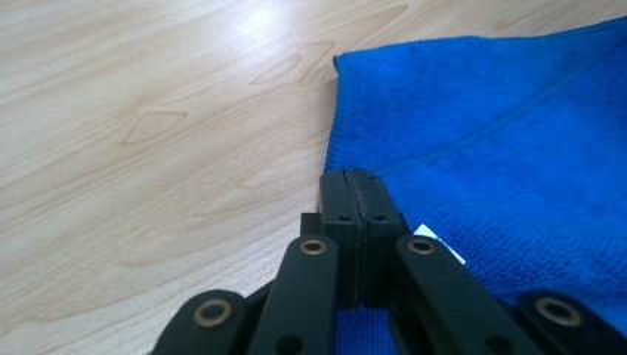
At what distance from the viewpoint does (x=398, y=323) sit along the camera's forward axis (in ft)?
0.232

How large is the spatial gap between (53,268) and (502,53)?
247 mm

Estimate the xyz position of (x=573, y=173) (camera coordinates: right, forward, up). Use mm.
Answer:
(128, 156, 1)

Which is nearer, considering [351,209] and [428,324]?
[428,324]

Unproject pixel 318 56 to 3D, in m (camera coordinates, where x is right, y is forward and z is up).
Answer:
(0.004, 0.188, 0.070)

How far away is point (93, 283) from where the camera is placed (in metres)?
0.115

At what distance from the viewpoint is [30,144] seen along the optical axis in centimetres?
14.0

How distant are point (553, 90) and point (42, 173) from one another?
10.35 inches

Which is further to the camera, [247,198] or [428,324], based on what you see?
[247,198]

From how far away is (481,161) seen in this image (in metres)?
0.156

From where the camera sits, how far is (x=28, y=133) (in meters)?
0.142

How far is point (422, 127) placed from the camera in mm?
165

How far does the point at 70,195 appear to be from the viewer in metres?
0.130

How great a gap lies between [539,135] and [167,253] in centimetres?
18.9

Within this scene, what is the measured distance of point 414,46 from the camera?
17.9 centimetres

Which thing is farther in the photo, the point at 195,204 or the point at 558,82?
the point at 558,82

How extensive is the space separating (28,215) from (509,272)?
0.180 metres

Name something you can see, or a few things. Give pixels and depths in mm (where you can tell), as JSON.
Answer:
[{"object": "cloth", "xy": [510, 139], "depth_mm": 165}, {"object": "small white label", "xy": [423, 231]}]
